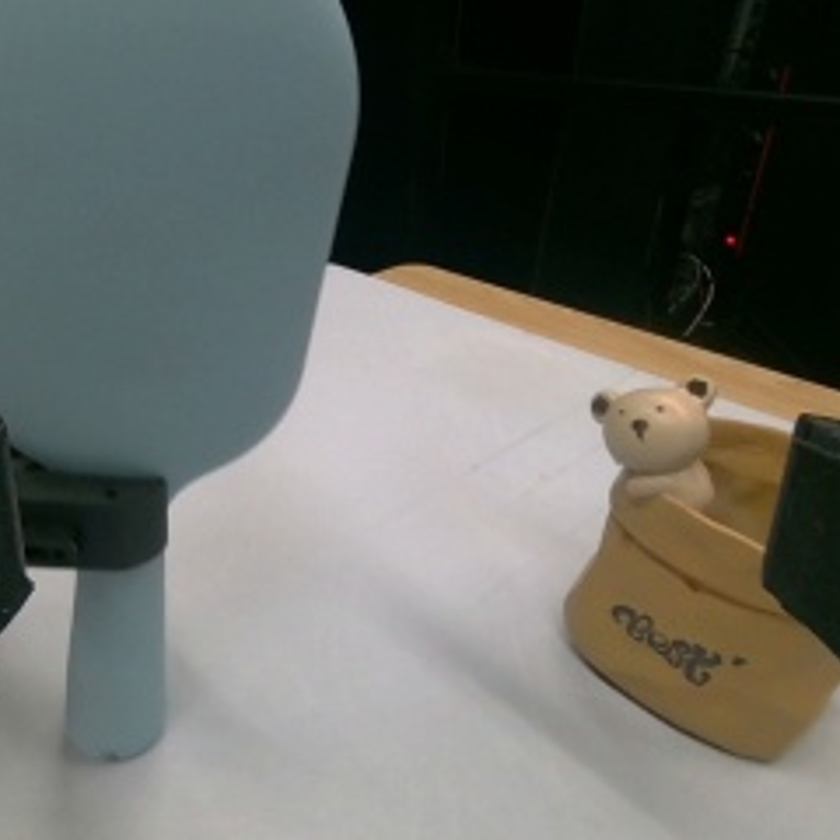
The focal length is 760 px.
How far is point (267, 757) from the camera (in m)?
0.230
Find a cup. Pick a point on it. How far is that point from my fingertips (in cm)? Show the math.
Where the fingertips would meet: pixel (388, 464), depth ≈ 11.2 cm
Cup: pixel (691, 614), depth ≈ 21.2 cm
Forward = object depth − fingertip depth = 21.2 − 11.2 = 10.0 cm
Right of the fingertips ≈ 9.3 cm
Down from the fingertips ≈ 4.8 cm
Straight-line distance = √(forward² + right² + down²) = √(10.0² + 9.3² + 4.8²) = 14.5 cm
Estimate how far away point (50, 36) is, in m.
0.123
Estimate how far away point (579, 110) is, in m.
1.341
